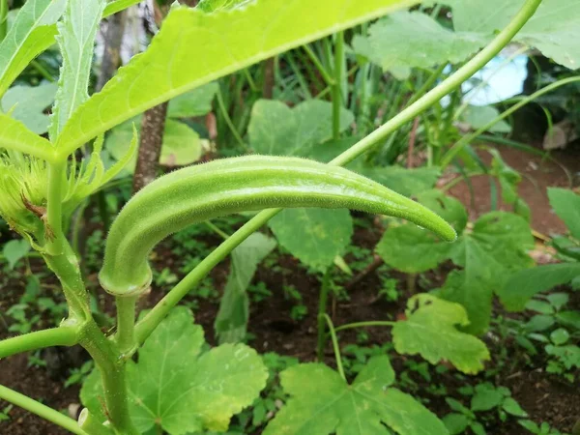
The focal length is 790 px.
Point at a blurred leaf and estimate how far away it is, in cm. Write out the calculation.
Pixel: (239, 286)
Edges: (223, 342), (257, 233)
Apparent size = √((257 - 223)² + (342 - 233)²) = 114 px
Real size ≈ 10.6 cm
Distance from the camera = focal length × real size / apparent size = 790 × 10.6 / 114 = 73.5 cm
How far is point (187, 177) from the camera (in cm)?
40.0
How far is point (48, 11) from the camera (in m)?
0.425
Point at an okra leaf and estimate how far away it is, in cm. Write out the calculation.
Pixel: (487, 264)
Edges: (464, 330), (512, 214)
Apparent size = √((512 - 464)² + (330 - 214)²) = 126 px
Real size ≈ 11.1 cm
Distance from the camera = focal length × real size / apparent size = 790 × 11.1 / 126 = 69.6 cm
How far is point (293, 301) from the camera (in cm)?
88.5
